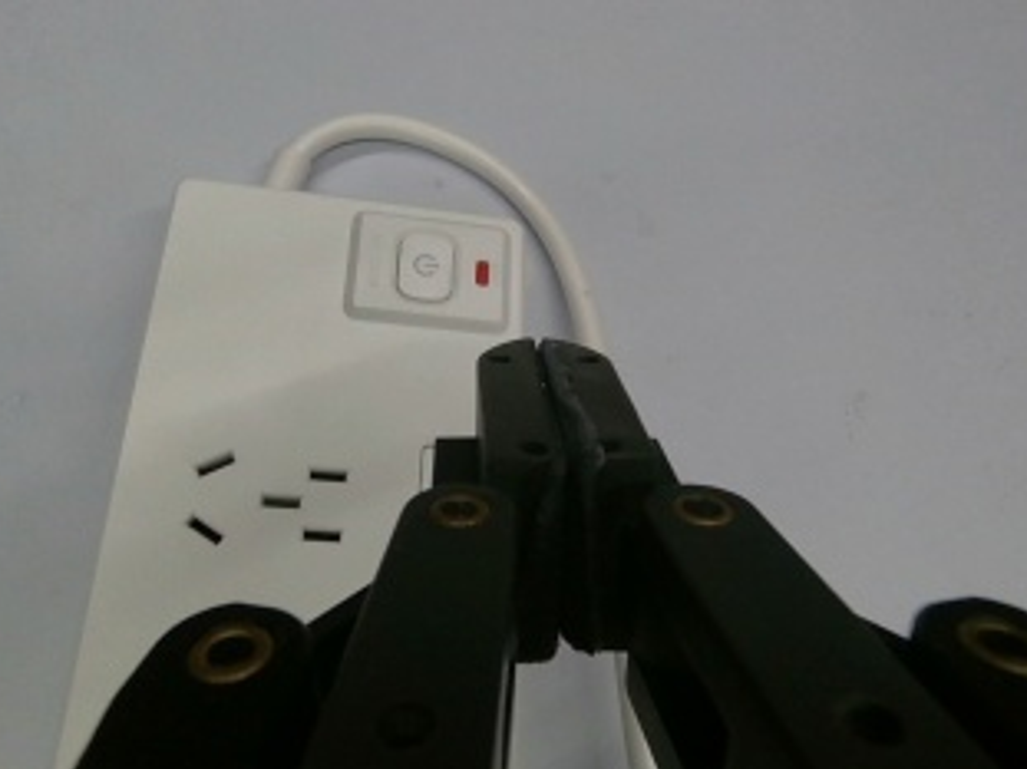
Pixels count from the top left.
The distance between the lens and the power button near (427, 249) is 17.4 cm.
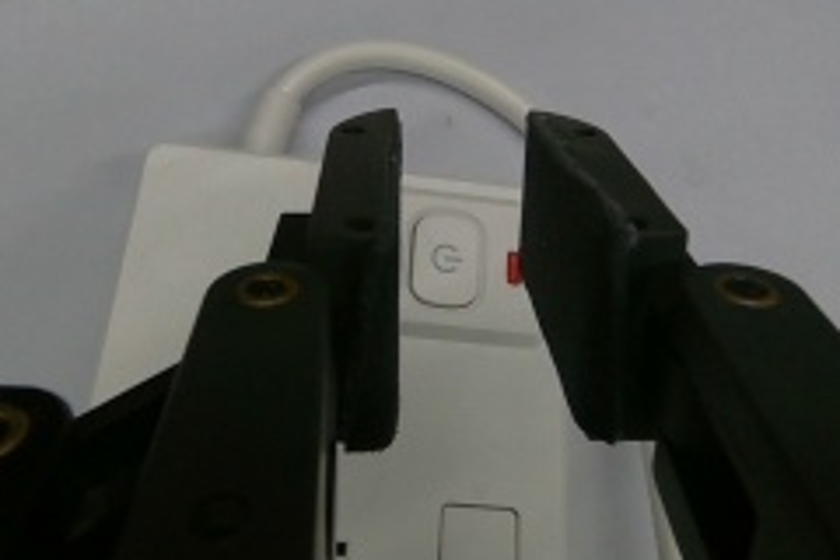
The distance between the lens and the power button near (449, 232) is 15.2 cm.
